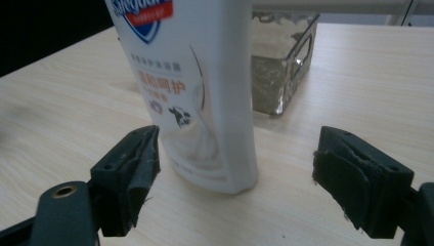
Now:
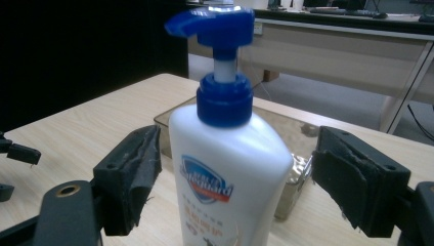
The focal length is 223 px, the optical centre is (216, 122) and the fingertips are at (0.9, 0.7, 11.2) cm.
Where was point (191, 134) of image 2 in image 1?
out of view
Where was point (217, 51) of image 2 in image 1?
out of view
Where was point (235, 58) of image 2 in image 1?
out of view
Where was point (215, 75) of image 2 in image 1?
out of view
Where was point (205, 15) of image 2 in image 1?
out of view
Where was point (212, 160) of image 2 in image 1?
out of view
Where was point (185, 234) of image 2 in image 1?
[155, 119]
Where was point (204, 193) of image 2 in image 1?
[143, 18]
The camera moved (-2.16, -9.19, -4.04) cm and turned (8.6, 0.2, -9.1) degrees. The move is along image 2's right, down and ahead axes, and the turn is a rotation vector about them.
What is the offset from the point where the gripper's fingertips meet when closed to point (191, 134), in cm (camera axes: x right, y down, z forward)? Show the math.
In image 1: out of view, so can't triangulate
Estimated depth ≈ 14.7 cm
Right of the camera = (x − centre x) × depth / focal length = (191 − 216) × 14.7 / 223 = -1.6 cm
Down from the camera = (y − centre y) × depth / focal length = (134 − 122) × 14.7 / 223 = 0.8 cm
From the fingertips = (right, down, depth) − fingertips = (-1.6, 0.8, 14.7) − (0.9, 0.7, 11.2) = (-2.5, 0.1, 3.5) cm
Is that point where the fingertips would close? no
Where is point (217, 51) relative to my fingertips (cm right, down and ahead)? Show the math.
In image 1: out of view, so can't triangulate
Estimated depth ≈ 11.7 cm
Right of the camera = (x − centre x) × depth / focal length = (217 − 216) × 11.7 / 223 = 0.1 cm
Down from the camera = (y − centre y) × depth / focal length = (51 − 122) × 11.7 / 223 = -3.7 cm
From the fingertips = (right, down, depth) − fingertips = (0.1, -3.7, 11.7) − (0.9, 0.7, 11.2) = (-0.8, -4.4, 0.5) cm
Is that point where the fingertips would close? no
